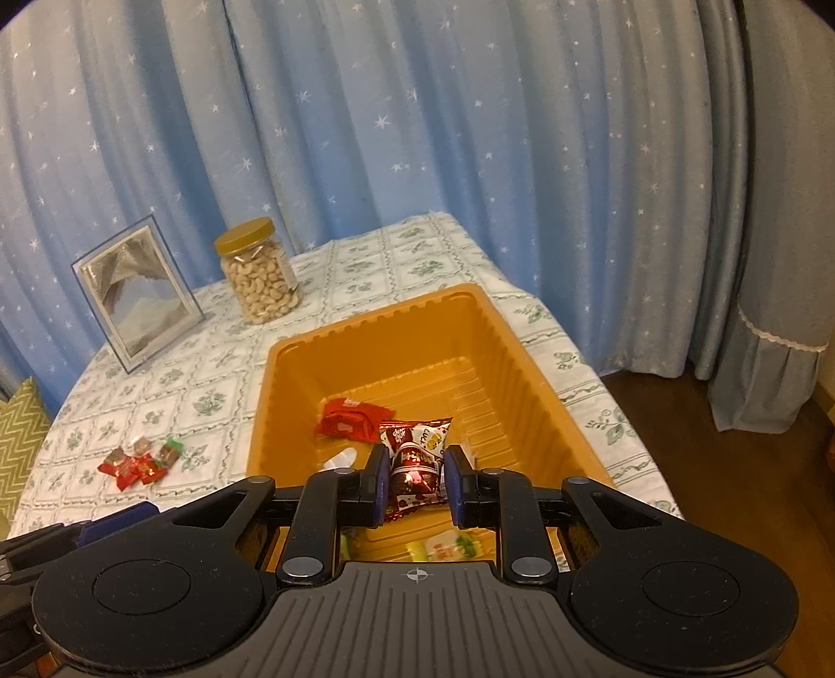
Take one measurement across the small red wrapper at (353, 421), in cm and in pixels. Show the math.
Physical size ≈ 3.3 cm
Edges: (350, 438), (359, 401)
Size in the image = √((359 - 350)² + (438 - 401)²) = 38 px
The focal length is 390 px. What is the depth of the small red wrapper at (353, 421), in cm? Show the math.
Distance = focal length · physical size / size in the image = 390 · 3.3 / 38 = 33.9 cm
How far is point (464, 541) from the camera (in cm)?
22.7
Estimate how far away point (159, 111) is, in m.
0.59
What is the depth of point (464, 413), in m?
0.33
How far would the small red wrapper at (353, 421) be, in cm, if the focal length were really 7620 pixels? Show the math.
Distance = focal length · physical size / size in the image = 7620 · 3.3 / 38 = 661.7 cm
